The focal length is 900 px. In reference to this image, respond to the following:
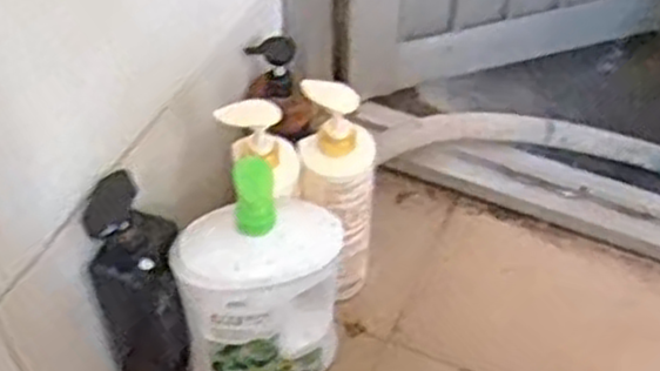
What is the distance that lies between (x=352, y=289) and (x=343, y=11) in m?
0.333

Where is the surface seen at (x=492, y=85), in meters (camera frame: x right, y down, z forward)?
(0.226, -0.139, 1.243)

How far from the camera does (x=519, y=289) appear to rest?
106.0 cm

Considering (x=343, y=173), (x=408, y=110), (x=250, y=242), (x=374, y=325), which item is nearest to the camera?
(x=250, y=242)

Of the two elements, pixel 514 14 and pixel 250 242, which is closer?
pixel 250 242

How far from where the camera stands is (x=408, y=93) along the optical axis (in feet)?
4.048

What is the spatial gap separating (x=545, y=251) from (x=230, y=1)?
47.5 centimetres

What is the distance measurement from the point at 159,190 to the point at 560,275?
485 millimetres

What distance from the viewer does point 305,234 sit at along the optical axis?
81.2 cm

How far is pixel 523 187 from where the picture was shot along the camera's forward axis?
1.103 meters

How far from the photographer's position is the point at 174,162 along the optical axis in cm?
91.1

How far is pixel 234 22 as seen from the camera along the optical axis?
938 mm

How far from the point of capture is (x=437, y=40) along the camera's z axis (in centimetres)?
117.6

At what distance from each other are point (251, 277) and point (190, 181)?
19.8 cm

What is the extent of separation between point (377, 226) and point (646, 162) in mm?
351

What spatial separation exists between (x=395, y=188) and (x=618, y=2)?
43.7cm

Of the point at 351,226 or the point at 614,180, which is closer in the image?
the point at 351,226

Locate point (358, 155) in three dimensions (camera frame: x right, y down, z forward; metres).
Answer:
(0.028, -0.029, 0.876)

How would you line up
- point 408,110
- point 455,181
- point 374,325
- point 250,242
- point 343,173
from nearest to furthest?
point 250,242
point 343,173
point 374,325
point 455,181
point 408,110

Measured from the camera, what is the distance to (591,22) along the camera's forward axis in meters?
1.250

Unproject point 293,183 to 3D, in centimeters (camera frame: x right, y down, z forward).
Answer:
(-3.5, -0.2, 86.5)

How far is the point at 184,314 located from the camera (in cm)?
85.5

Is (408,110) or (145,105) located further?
(408,110)
